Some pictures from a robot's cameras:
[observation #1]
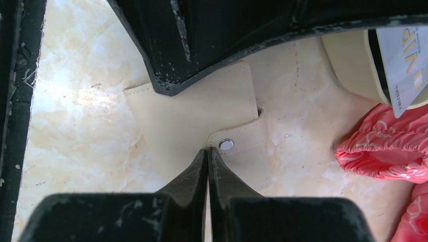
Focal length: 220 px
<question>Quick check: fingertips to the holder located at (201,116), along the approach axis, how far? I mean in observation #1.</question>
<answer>1.0cm</answer>
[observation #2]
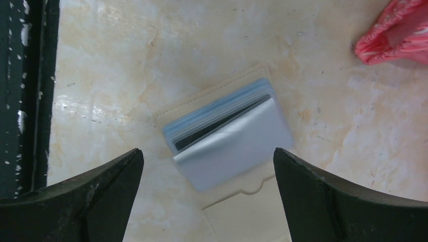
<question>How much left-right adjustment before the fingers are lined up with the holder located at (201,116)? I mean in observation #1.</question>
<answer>Left by 0.4cm</answer>
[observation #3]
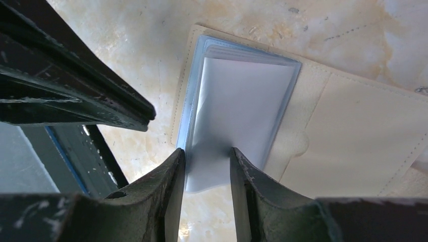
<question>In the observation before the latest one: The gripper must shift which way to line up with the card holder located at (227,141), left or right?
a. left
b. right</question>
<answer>b</answer>
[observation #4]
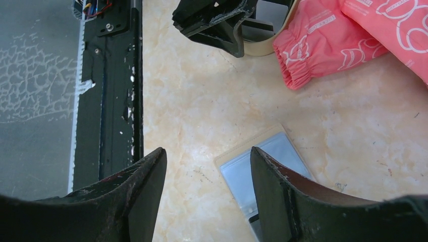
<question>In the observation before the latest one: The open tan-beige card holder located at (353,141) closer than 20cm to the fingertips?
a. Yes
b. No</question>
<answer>a</answer>
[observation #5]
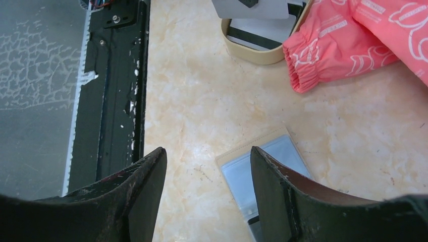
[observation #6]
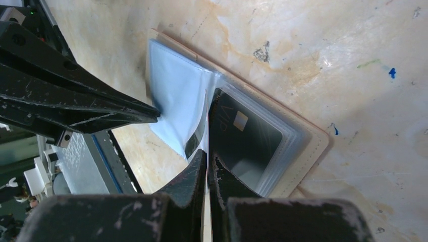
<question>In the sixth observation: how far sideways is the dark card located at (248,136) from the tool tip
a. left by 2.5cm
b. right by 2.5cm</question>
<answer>b</answer>
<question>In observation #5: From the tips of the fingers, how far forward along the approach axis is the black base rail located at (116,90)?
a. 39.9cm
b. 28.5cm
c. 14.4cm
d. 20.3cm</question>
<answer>d</answer>
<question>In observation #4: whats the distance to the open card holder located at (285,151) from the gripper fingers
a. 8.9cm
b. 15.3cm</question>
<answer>b</answer>
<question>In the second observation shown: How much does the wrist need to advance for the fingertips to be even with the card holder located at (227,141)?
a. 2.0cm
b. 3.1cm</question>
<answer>a</answer>
